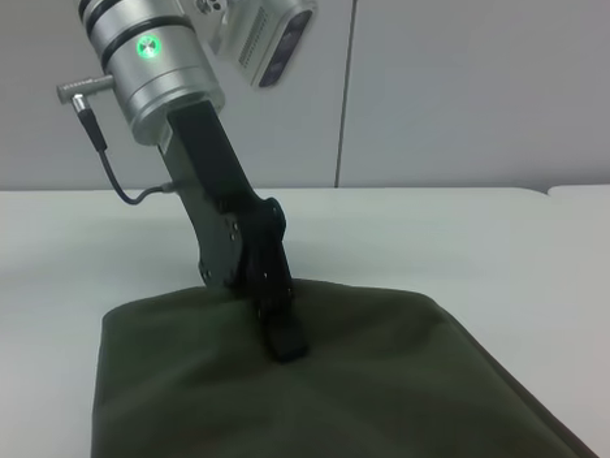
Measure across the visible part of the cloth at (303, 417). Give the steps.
Physical size ~ 23.5 cm
Endpoints: (94, 417), (553, 417)
Apparent size = 553 - 94 = 459 px
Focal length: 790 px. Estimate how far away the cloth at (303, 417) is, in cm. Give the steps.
Distance from the camera = focal length * physical size / apparent size = 790 * 23.5 / 459 = 40.4 cm
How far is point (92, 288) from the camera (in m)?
0.55
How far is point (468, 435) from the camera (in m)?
0.39
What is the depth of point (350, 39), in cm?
74.9
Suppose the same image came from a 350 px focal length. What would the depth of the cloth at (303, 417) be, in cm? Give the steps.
Distance from the camera = focal length * physical size / apparent size = 350 * 23.5 / 459 = 17.9 cm
